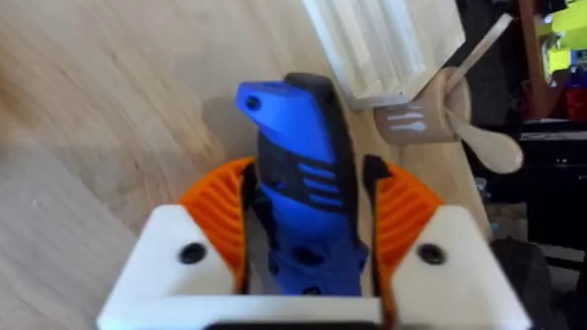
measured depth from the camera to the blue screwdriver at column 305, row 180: 7 in
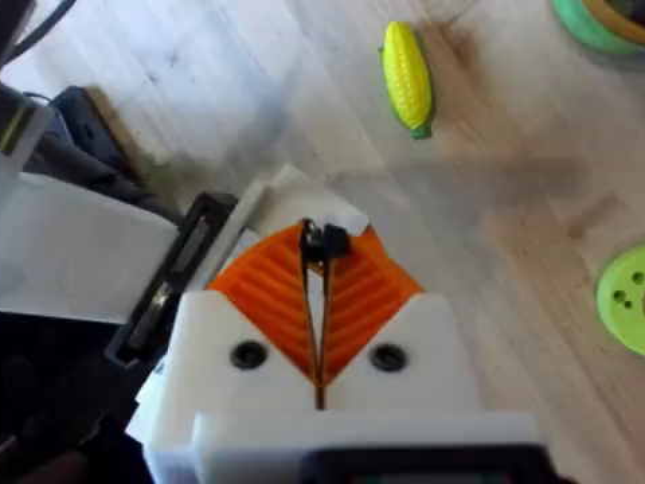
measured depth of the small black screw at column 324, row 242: 7 in
